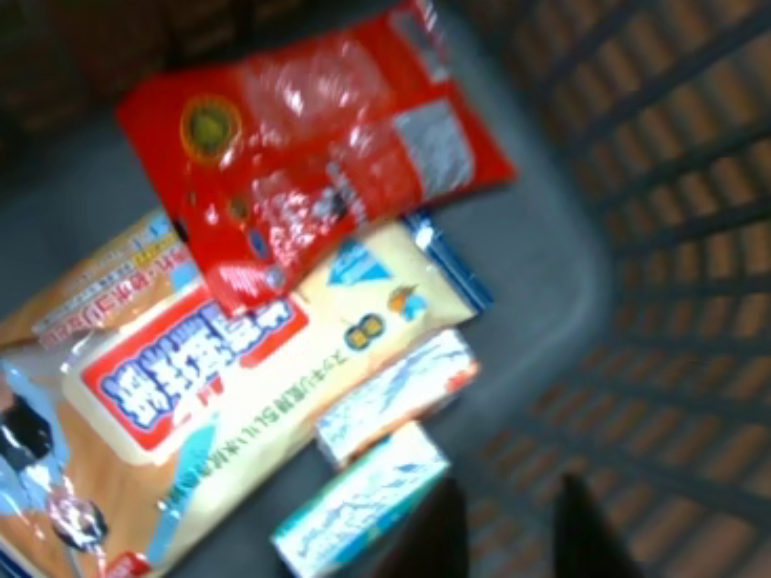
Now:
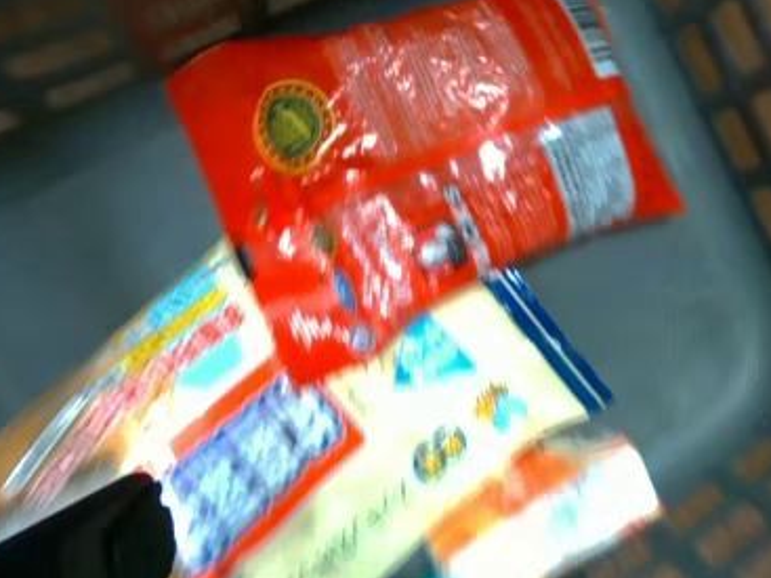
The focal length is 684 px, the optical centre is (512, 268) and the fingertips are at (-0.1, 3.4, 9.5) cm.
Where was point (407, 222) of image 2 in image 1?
[300, 190]
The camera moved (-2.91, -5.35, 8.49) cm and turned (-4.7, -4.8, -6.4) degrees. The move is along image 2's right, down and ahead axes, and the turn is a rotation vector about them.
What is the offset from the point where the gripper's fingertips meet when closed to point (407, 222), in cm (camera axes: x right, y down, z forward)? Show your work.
In image 1: (300, 190)
Lens distortion: small
Corrected for the turn = (300, 190) rotated by (4.7, 4.8, 6.4) degrees = (372, 115)
Parallax in y = 115 - 222 = -107 px
Pixels from centre = 115 - 268 = -153 px
Depth = (focal length * move down - pixels from centre * move ahead) / parallax = (684 * (-5.35) - (-153) * 8.49) / (-107) = (-3659.4 - (-1298.97)) / (-107) = -2360.43 / (-107) = 22.1 cm
Right of the camera = (x - centre x) * depth / focal length = (407 - 512) * 22.1 / 684 = -3.4 cm
Down from the camera = (y - centre y) * depth / focal length = (222 - 268) * 22.1 / 684 = -1.5 cm
From the fingertips = (right, down, depth) - fingertips = (-3.4, -1.5, 22.1) - (-0.1, 3.4, 9.5) = (-3.3, -4.9, 12.6) cm
Would closing now pinch that exact spot? no
